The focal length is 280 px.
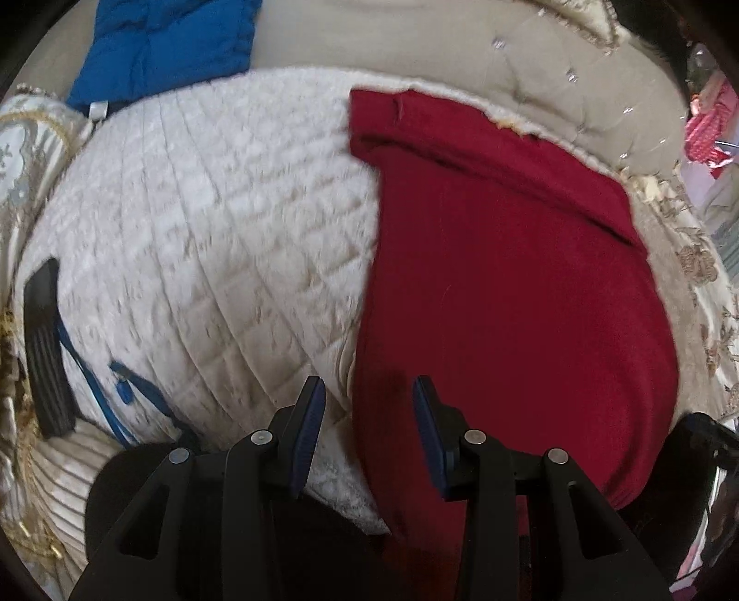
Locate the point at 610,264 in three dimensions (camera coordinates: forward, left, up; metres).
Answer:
(0.211, -0.250, 0.046)

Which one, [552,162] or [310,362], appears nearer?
[310,362]

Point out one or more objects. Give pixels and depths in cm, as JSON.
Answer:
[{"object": "quilted bed", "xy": [208, 241], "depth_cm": 16.2}]

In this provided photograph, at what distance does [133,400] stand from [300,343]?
0.370 ft

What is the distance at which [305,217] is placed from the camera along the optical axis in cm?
17.8

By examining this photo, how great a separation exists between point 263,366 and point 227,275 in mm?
60

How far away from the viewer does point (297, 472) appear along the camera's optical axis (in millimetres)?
69

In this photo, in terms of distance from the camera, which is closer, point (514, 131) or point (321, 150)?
point (321, 150)

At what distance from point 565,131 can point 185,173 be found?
2.093ft

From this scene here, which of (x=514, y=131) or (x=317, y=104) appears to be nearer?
(x=317, y=104)

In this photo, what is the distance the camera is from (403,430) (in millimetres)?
131

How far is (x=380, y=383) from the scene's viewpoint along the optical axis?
14.1 cm

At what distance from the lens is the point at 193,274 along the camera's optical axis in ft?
0.503

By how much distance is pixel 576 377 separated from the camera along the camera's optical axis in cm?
15.4

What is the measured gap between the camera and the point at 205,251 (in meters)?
0.159

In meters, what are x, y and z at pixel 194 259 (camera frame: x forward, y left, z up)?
(0.157, 0.113, 0.032)

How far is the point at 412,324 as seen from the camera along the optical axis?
0.507ft

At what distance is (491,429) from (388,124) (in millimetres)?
262
